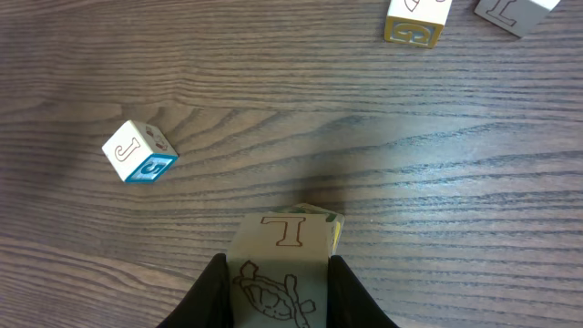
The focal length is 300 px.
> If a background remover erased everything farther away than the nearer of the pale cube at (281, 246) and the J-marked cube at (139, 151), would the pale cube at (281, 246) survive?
Yes
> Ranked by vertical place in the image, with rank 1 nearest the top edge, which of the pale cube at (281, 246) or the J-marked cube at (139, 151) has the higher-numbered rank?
The pale cube
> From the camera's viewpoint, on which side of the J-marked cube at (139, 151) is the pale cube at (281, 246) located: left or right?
Right
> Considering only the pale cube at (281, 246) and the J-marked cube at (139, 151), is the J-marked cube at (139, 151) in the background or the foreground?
The background
